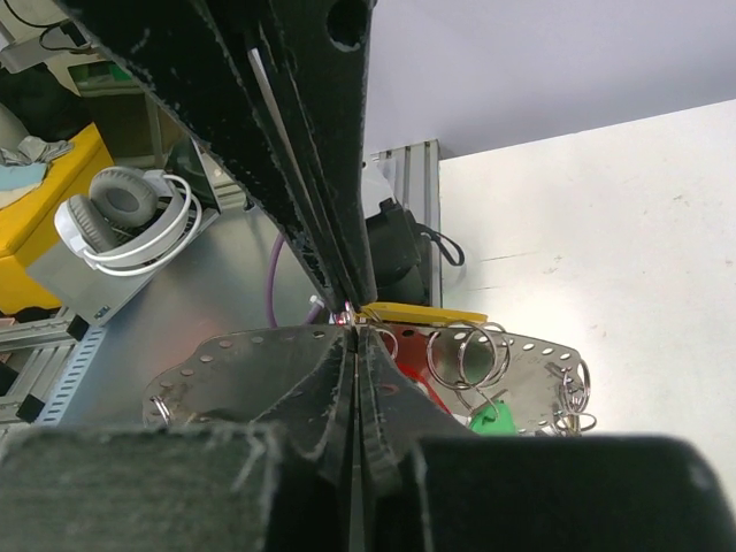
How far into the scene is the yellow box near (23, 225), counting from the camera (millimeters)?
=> Maybe 2028mm.
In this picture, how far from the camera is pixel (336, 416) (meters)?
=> 0.084m, roughly.
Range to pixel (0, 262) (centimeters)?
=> It's 200.1cm away.
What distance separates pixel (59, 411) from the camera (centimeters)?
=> That's 59.4cm.
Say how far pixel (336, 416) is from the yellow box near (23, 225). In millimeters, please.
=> Just about 2422mm.
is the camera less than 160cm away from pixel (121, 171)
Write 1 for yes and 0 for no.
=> 1
